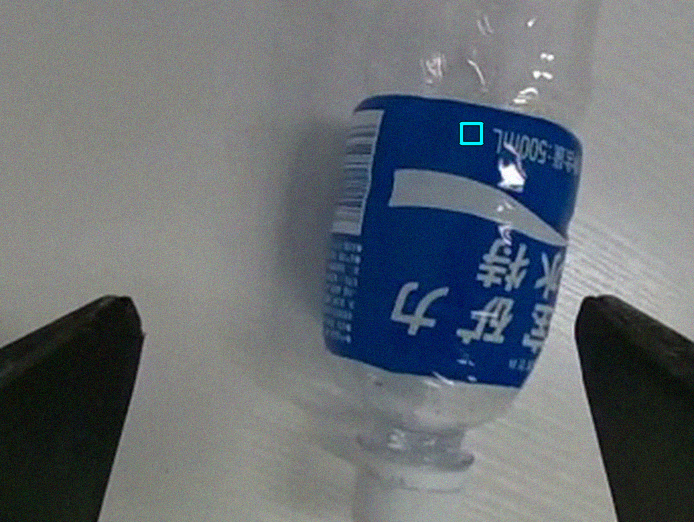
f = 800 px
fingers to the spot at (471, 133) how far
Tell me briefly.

approx 2.6in

